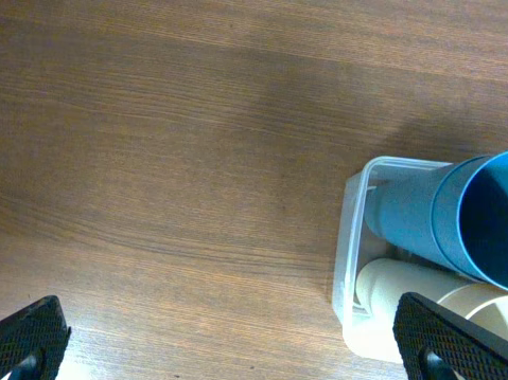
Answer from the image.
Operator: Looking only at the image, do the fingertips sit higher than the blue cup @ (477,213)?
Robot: No
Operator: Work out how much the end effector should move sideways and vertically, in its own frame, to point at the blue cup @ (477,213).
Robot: Right: 213 mm; down: 76 mm
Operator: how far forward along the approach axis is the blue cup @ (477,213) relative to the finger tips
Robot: About 189 mm
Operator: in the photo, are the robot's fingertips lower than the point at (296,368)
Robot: No
